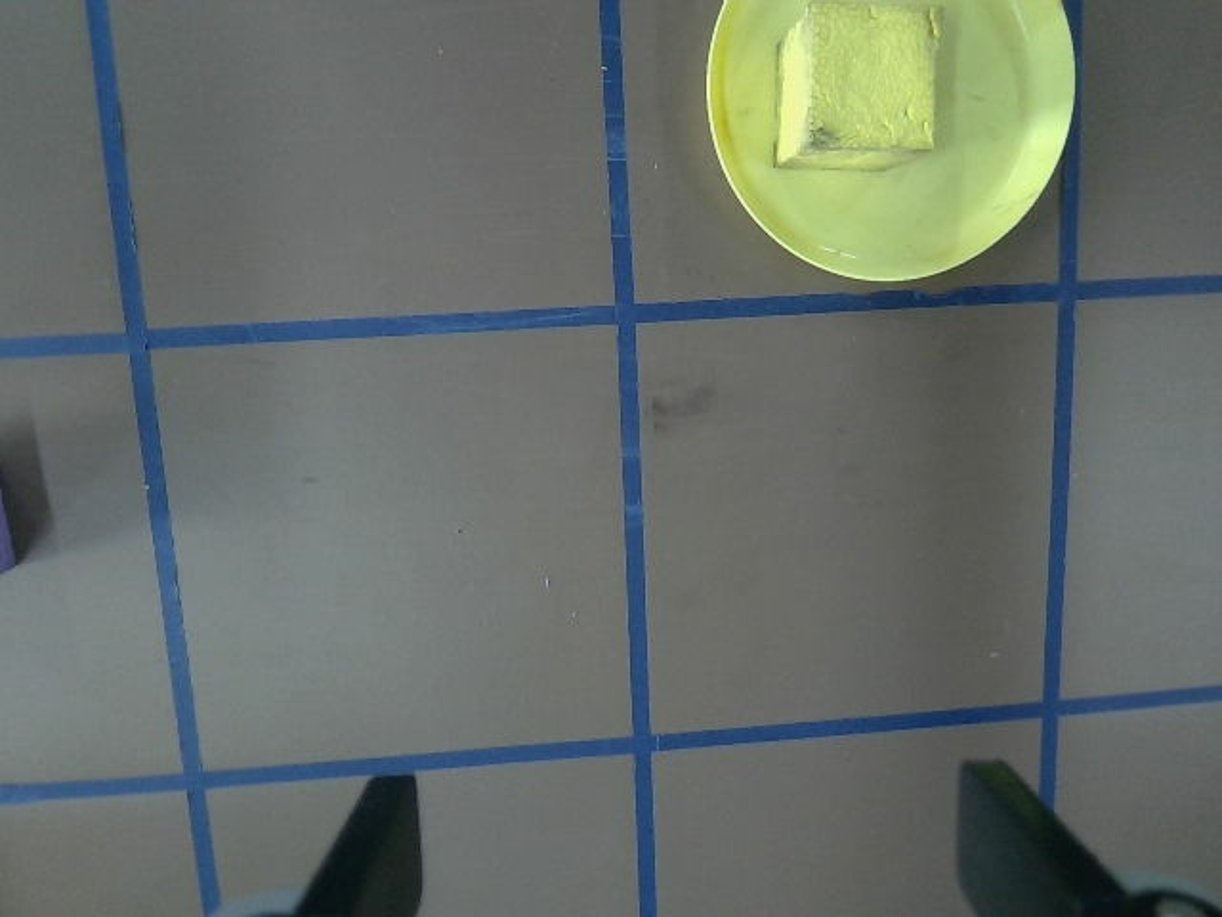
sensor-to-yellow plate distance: 44.5 cm.
